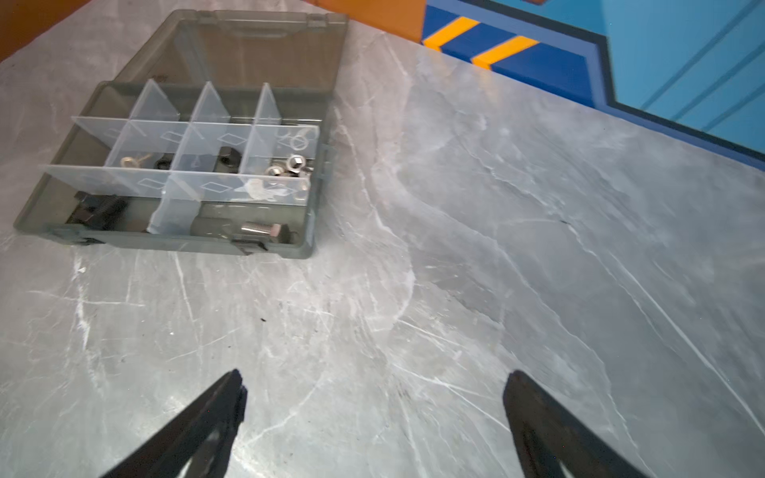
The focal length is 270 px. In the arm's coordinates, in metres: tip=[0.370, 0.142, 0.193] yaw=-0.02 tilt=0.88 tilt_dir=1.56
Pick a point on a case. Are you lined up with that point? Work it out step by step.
Case: pixel (186, 243)
Going straight down, the gripper lands at: (374, 367)
Error right in the picture: about -0.190 m
Error up in the picture: about 0.109 m
Picture right, in the arm's axes = (cos(yaw), sin(yaw)) = (cos(-0.02), sin(-0.02)) = (1.000, -0.020)
Picture up, in the arm's axes = (-sin(yaw), cos(yaw)) = (0.020, 1.000)
Move = error right * picture right + error up * picture up = -0.190 * (1.000, -0.020) + 0.109 * (0.020, 1.000) = (-0.188, 0.113) m
Goal = tip + move = (0.370, 0.142) + (-0.188, 0.113) = (0.182, 0.255) m
Length of the move = sqrt((-0.188)^2 + 0.113^2) = 0.219 m
Lined up (within 0.02 m)? 0.219 >= 0.02, so no
